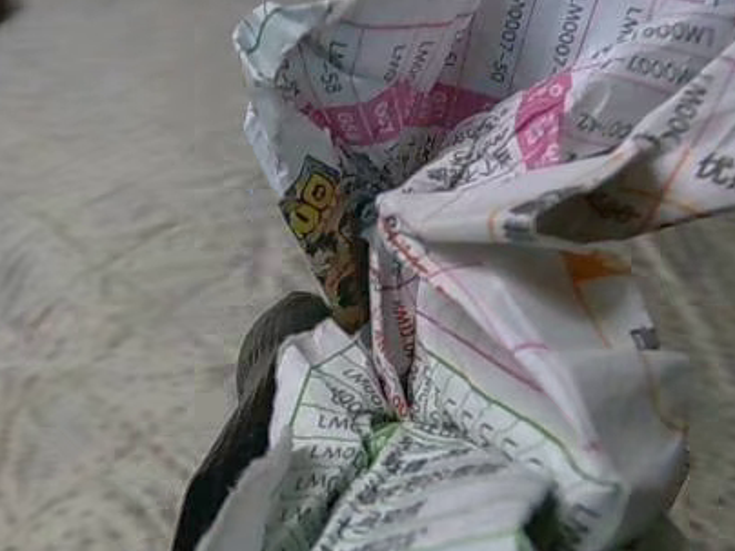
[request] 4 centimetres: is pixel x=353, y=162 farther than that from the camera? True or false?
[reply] true
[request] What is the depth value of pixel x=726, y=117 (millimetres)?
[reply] Depth: 68 millimetres.
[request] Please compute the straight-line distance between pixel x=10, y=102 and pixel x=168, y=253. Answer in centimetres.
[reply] The distance is about 41.0 centimetres.
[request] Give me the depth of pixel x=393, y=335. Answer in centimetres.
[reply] 7.5 centimetres or so.
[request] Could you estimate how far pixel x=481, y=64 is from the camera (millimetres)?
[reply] About 102 millimetres from the camera.
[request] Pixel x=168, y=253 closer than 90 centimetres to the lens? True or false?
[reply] true
